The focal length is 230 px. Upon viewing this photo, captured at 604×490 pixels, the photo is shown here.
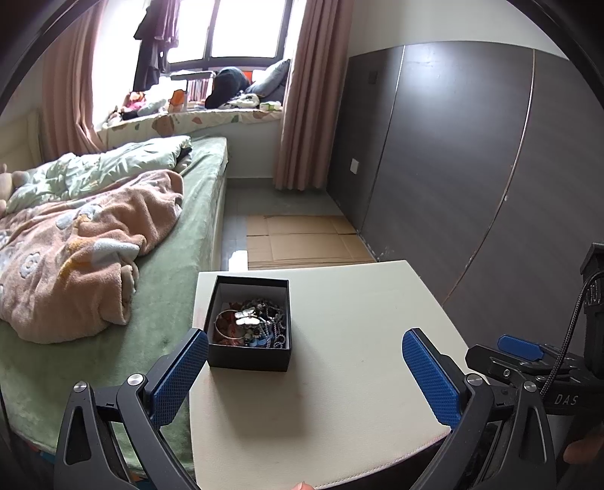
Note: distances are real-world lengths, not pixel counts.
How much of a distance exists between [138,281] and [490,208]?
0.92 m

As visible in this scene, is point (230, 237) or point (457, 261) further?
point (230, 237)

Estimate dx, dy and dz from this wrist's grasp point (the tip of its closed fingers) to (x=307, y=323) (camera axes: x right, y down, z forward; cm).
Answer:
(0.6, 5.8, 21.1)

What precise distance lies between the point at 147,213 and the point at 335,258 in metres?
0.93

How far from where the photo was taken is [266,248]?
3.940ft

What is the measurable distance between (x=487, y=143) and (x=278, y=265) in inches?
40.04

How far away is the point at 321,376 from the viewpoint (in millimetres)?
275

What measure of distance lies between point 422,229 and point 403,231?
0.427 feet

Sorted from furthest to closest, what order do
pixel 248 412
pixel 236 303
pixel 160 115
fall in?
1. pixel 160 115
2. pixel 236 303
3. pixel 248 412

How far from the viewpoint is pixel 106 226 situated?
0.34 metres

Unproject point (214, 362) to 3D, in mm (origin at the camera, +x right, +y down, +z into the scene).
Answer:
(-109, 122, 251)

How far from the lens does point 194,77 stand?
1164 mm

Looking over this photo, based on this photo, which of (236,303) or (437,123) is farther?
(437,123)

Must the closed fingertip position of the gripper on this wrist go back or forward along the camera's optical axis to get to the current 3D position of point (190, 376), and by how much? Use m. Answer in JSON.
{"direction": "back", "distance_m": 0.046}

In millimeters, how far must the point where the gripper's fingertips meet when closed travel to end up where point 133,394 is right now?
97

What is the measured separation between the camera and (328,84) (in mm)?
1255

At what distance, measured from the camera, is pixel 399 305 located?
38.8 cm

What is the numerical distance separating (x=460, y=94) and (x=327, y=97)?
1036mm

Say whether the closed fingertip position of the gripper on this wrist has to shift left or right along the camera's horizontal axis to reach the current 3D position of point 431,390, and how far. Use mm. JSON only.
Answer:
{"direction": "right", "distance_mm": 52}

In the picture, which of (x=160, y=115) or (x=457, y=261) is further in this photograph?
(x=160, y=115)

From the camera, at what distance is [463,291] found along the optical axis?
2.195ft

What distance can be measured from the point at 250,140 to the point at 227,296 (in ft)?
5.09

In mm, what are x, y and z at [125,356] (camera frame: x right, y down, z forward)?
(-250, 132, 235)

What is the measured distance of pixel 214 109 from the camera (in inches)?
53.63

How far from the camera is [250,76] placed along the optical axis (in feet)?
5.83

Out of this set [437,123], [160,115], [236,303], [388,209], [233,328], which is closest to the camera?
[233,328]

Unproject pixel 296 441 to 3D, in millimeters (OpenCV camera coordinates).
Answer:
(-8, 199, 203)
